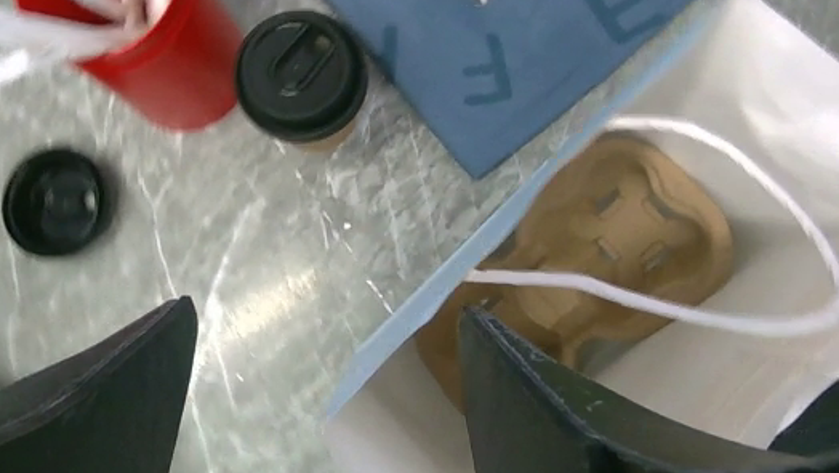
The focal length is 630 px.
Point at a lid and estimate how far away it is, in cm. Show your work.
Position in the image: (300, 76)
Edges: (301, 12), (301, 141)
Span in pixels = 141 - 12 = 129 px
Actual span: about 8.3 cm
Distance from the camera = focal length * actual span / span in pixels = 630 * 8.3 / 129 = 40.5 cm
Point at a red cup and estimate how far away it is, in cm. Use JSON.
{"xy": [176, 74], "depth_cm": 40.9}
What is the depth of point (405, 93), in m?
0.488
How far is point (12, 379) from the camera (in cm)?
49.8
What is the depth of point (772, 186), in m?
0.275
